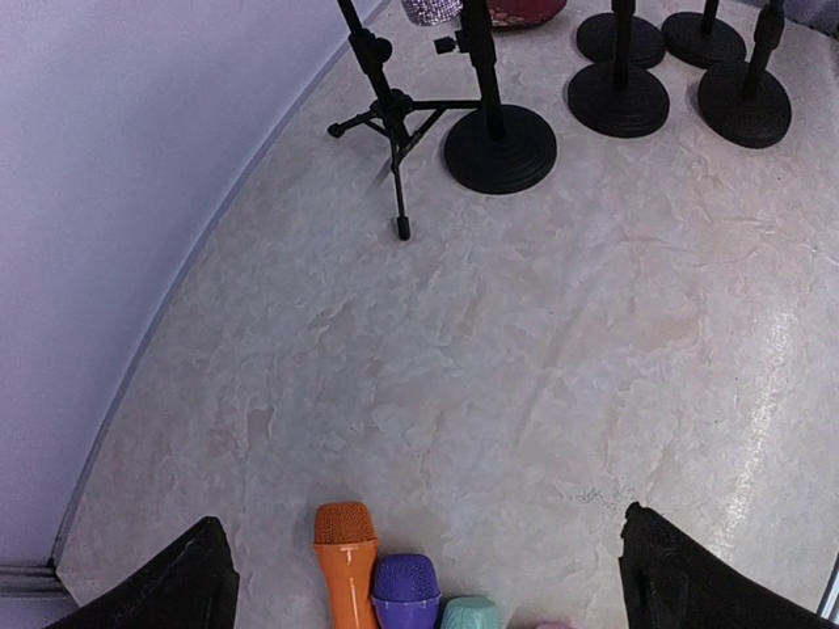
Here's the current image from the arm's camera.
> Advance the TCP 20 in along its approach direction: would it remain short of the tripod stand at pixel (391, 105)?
No.
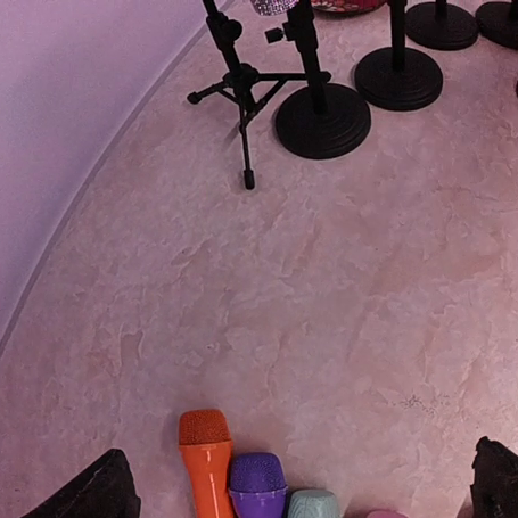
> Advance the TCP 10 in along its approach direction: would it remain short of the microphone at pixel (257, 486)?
No.
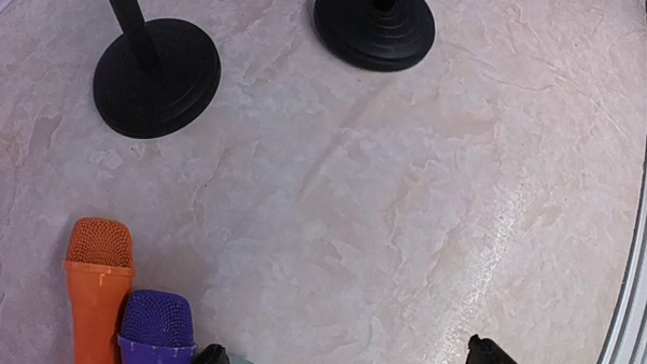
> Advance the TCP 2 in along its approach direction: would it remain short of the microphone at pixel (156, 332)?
Yes.
